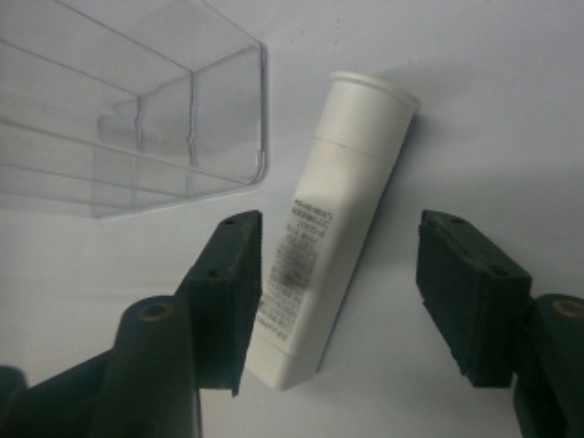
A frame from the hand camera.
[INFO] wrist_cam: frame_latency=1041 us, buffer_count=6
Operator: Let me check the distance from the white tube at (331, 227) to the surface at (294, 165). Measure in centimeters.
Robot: 4.3 centimetres
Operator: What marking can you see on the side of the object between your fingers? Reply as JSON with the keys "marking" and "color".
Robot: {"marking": "small printed text", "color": "dark grey"}
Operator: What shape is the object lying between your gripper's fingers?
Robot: It is long and narrow, with a rounded, rimmed end and a flatter, squarer end.
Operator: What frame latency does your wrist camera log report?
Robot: The log reports a frame latency of 1041 us.
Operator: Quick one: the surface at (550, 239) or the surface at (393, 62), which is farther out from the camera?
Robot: the surface at (393, 62)
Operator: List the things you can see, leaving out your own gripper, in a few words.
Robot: White tube, clear plastic container, pale surface.
